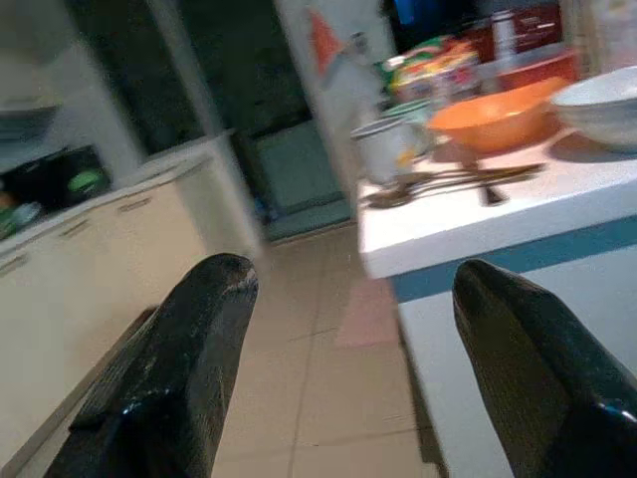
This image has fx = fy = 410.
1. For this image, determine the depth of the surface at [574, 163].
16.3in
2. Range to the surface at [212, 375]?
2.8in
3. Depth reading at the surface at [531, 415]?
2.7in
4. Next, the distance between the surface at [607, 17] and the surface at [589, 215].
15.7in
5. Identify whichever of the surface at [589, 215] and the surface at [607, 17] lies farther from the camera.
the surface at [607, 17]
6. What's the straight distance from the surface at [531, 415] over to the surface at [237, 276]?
2.4in
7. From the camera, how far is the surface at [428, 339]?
17.2in
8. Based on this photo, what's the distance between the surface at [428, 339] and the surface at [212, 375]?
15.7in
